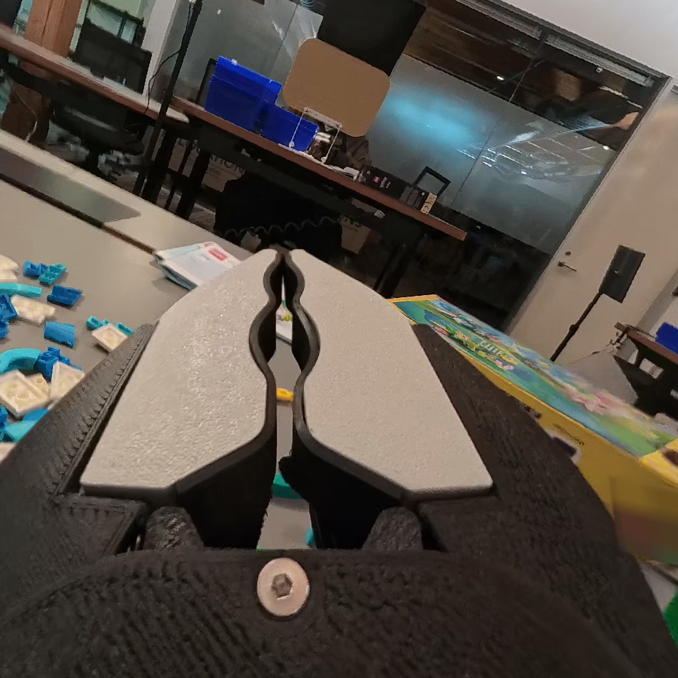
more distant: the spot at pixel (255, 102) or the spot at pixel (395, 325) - The spot at pixel (255, 102)
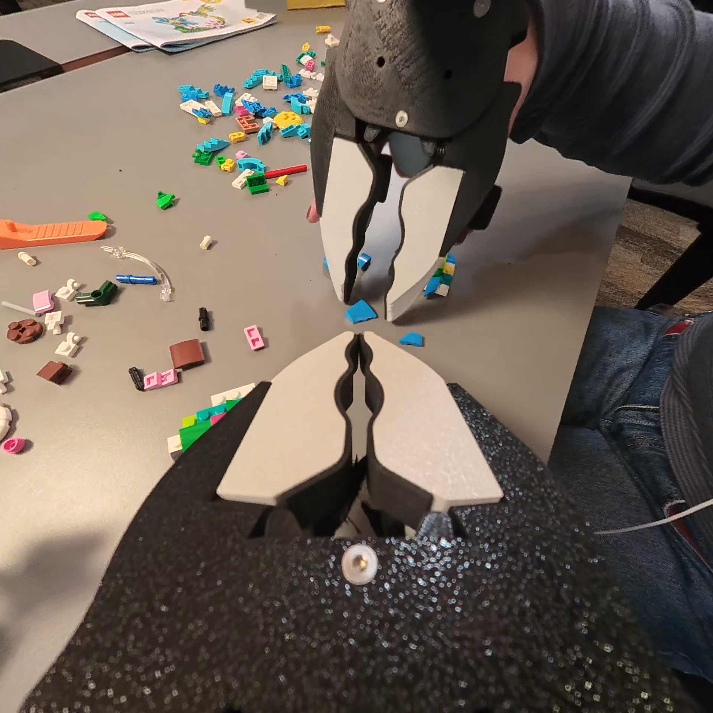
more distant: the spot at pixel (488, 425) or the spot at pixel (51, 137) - The spot at pixel (51, 137)
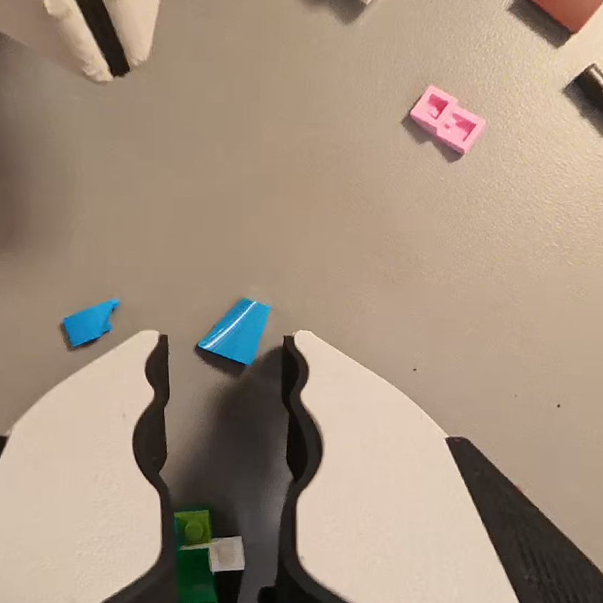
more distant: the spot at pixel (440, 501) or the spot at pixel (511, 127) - The spot at pixel (511, 127)
